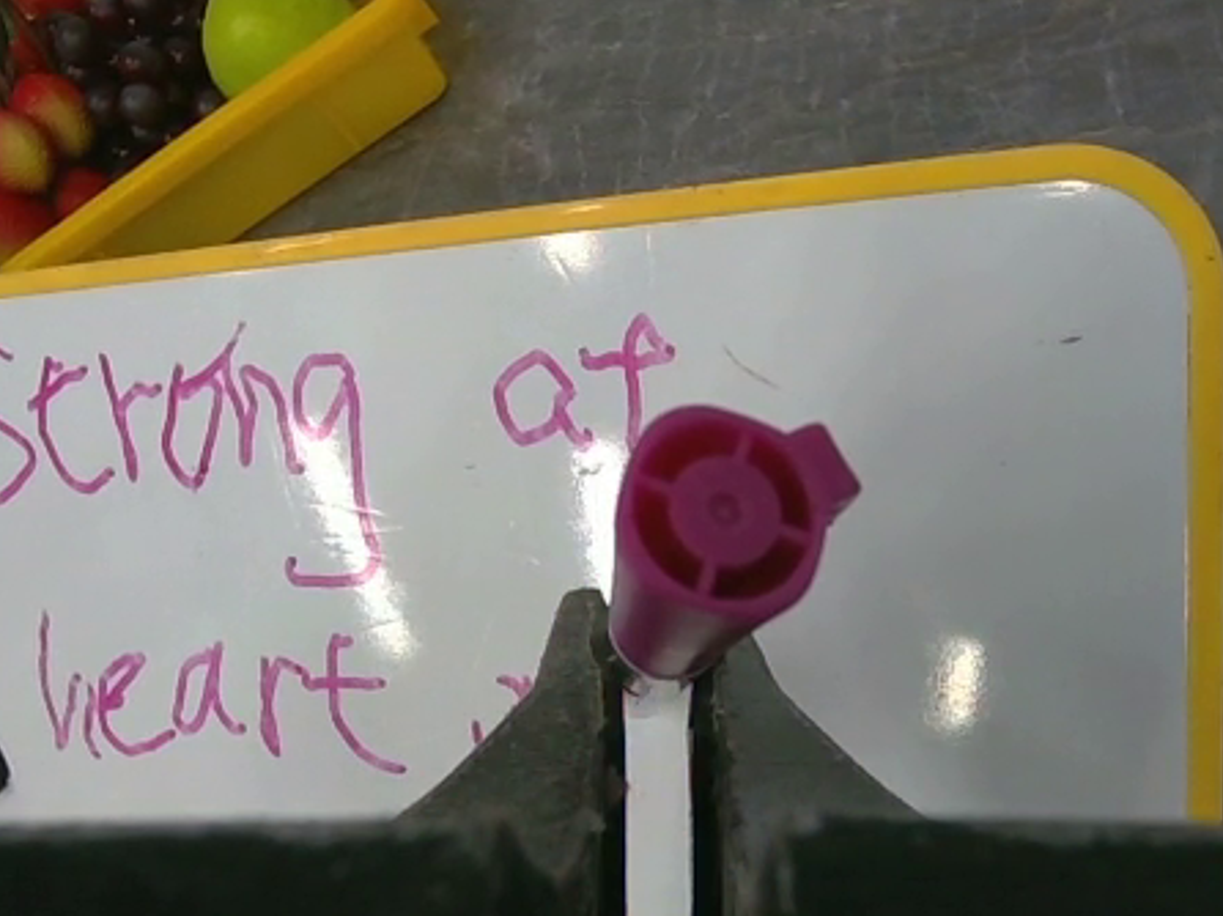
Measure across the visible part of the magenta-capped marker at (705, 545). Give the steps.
Actual size: about 1.3 cm
Endpoints: (615, 530), (815, 565)
Size in the image = sqrt((815 - 615)^2 + (565 - 530)^2) = 203 px
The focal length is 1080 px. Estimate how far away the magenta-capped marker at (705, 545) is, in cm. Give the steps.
Distance from the camera = focal length * actual size / size in the image = 1080 * 1.3 / 203 = 6.9 cm
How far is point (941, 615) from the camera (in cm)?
19.6
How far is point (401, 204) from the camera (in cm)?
48.9
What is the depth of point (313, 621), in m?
0.244
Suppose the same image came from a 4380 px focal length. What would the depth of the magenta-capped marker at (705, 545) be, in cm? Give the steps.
Distance from the camera = focal length * actual size / size in the image = 4380 * 1.3 / 203 = 28.0 cm
